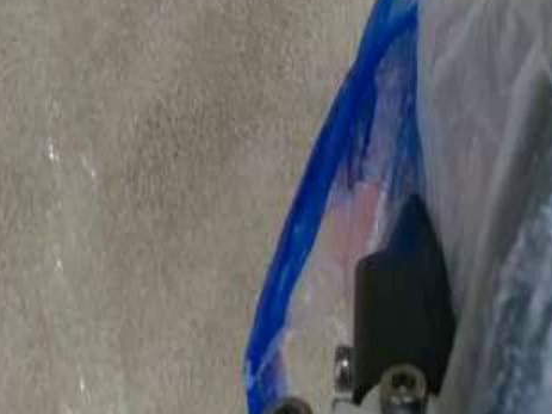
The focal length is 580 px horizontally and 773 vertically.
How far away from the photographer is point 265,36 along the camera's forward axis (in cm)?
43.5

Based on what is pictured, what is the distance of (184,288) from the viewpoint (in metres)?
0.43

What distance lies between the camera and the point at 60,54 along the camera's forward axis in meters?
0.41

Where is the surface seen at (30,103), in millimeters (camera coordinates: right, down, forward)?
(-154, -49, 408)

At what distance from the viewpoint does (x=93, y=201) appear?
16.34 inches

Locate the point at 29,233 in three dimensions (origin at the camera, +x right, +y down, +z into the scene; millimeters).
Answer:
(-156, 13, 408)

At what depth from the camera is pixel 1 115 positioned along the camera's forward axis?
0.41m

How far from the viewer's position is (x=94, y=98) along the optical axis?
0.41 m

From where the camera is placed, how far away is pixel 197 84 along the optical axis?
42.6 centimetres

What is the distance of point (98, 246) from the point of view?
0.41 m

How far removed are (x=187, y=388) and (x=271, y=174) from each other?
12.9cm

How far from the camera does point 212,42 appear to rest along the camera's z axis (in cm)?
42.8

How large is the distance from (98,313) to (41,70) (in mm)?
124

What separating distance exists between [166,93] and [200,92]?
0.076 ft

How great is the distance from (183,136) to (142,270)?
75mm

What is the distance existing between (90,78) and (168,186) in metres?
0.07

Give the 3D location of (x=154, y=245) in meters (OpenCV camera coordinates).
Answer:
(-0.081, 0.020, 0.422)

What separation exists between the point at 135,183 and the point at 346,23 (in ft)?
0.58
